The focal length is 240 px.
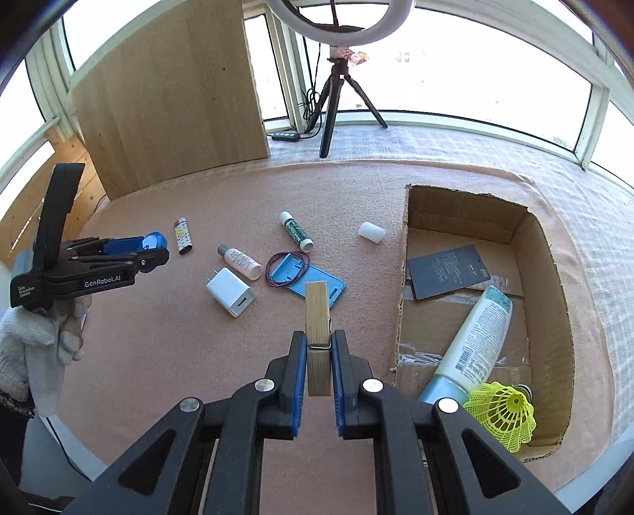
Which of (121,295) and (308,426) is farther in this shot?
(121,295)

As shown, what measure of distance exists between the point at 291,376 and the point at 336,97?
44.2cm

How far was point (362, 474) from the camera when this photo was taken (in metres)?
0.15

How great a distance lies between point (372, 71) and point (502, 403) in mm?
655

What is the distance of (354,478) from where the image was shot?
0.15 metres

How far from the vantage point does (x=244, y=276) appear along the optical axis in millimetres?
281

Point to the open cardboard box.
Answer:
(552, 277)

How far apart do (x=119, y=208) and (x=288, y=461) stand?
2.206ft

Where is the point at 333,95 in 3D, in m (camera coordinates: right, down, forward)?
(0.026, -0.316, 0.348)

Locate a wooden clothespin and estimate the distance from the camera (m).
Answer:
[317, 335], 0.114 m

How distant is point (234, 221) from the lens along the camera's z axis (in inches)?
13.40

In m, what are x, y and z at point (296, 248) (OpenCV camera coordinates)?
(-0.026, -0.032, 0.293)

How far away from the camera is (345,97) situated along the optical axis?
465mm

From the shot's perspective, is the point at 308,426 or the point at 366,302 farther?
the point at 366,302

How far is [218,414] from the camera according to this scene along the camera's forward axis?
6.5cm

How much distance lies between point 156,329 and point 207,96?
41.9 centimetres

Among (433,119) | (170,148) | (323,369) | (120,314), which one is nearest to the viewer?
(323,369)

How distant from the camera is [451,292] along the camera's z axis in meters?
0.23

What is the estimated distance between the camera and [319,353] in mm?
110
